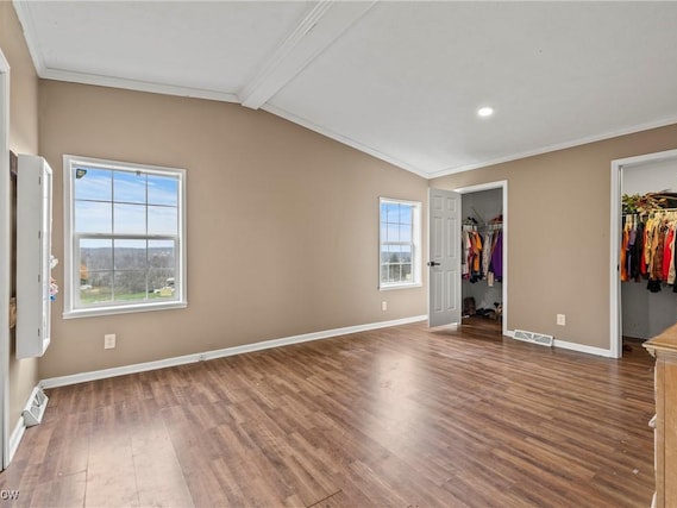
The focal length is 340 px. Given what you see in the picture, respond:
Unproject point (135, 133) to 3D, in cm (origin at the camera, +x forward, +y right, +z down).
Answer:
(323, -194, -114)

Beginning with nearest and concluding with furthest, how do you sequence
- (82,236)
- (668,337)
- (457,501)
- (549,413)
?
(668,337) < (457,501) < (549,413) < (82,236)

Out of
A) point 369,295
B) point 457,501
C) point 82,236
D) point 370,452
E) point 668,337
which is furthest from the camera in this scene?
point 369,295

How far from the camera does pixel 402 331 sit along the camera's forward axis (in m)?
4.86

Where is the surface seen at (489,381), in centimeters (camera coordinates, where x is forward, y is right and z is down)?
(305, 133, 112)

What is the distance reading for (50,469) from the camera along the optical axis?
180cm

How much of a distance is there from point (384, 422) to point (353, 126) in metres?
3.35

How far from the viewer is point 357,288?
4.83 meters

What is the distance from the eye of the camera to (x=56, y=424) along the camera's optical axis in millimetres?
2260

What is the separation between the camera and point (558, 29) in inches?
93.0

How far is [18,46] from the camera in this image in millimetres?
2198

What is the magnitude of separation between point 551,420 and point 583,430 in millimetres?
178

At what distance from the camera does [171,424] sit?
7.49ft

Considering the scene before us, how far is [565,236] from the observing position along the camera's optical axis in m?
4.10

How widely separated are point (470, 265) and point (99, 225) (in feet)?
16.7

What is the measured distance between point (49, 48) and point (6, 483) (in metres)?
2.93

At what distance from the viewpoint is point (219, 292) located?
3690 mm

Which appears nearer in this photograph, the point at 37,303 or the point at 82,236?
the point at 37,303

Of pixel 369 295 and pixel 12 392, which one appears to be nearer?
pixel 12 392

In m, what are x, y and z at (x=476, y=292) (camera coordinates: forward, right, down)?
(6.18, 2.46, 0.68)

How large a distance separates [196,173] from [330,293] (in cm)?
218

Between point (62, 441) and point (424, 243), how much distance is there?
193 inches

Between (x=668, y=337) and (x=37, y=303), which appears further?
(x=37, y=303)
